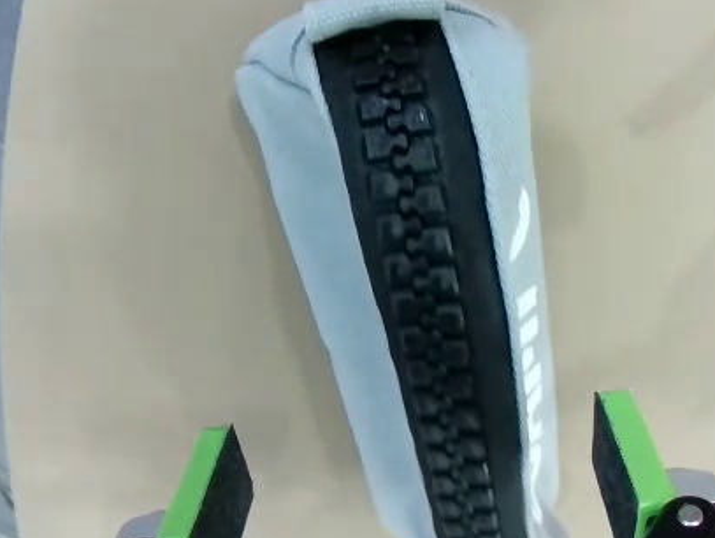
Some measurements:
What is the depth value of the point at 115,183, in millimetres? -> 206 millimetres
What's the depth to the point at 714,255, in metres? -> 0.225 metres
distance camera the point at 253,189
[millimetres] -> 209 millimetres
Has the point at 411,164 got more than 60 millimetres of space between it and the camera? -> yes
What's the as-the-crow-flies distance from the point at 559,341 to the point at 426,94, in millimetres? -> 153 millimetres
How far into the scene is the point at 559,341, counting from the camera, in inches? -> 9.4 inches
